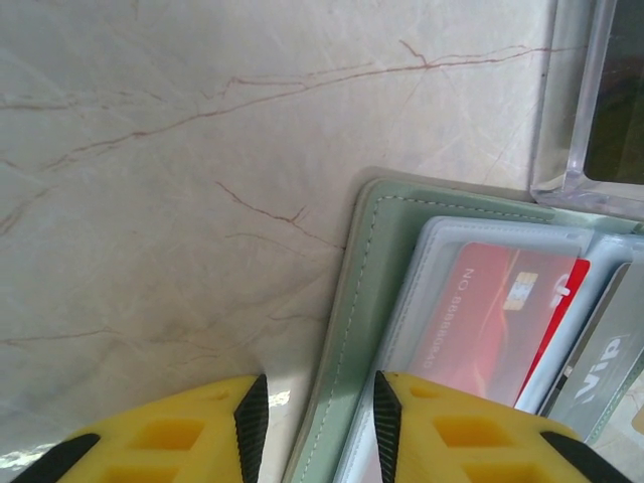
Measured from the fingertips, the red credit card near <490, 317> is 0.047 m away.
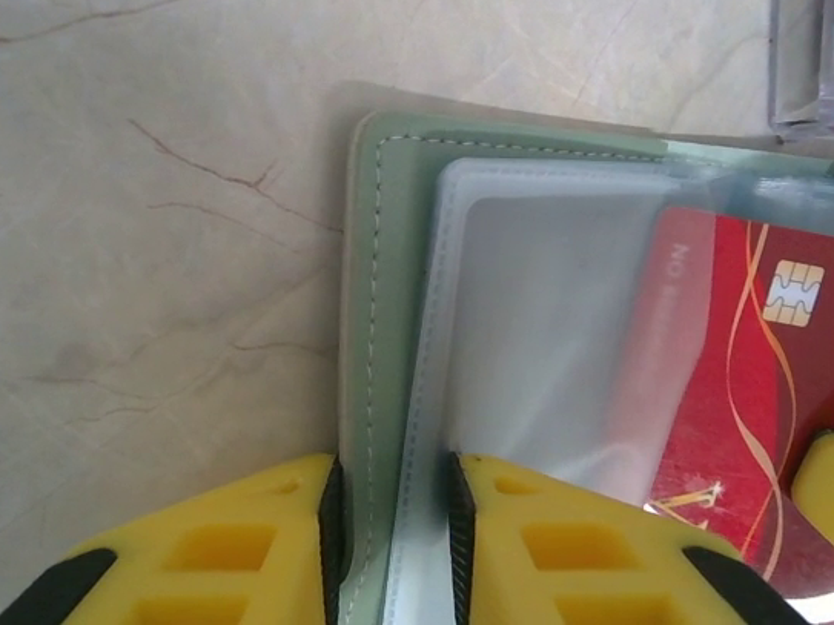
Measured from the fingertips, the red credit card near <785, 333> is 0.073 m away.
